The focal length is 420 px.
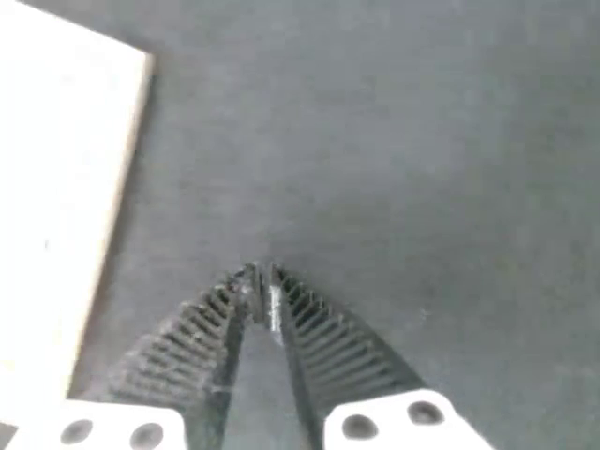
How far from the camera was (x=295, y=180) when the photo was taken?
0.403 feet

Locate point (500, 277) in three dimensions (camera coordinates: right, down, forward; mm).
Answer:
(65, 18, 135)

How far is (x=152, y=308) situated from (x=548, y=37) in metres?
0.138

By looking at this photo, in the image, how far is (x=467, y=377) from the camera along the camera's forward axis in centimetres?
14.5

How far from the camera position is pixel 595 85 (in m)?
0.117

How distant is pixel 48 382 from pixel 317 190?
111mm

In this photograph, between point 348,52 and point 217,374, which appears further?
point 348,52

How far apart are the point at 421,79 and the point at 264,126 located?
0.145ft

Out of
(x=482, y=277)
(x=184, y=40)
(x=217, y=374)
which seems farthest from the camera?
(x=482, y=277)

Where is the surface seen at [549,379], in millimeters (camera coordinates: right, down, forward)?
(88, 55, 147)

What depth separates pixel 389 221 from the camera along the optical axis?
0.128 metres

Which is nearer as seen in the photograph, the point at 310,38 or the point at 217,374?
the point at 217,374

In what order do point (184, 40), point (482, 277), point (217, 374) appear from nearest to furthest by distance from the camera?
point (217, 374) < point (184, 40) < point (482, 277)

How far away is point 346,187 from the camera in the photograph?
0.124 meters

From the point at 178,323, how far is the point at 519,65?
0.111m

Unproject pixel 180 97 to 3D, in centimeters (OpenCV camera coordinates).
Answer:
(-3.1, -3.3, 11.5)

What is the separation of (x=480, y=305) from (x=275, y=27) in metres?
0.104

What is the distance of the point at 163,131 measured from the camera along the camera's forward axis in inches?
4.65

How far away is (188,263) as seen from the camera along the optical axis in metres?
0.130

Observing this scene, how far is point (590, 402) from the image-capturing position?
0.496 feet

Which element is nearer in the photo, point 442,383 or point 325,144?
point 325,144

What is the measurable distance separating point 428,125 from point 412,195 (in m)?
0.020

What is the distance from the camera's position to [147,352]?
0.090 meters
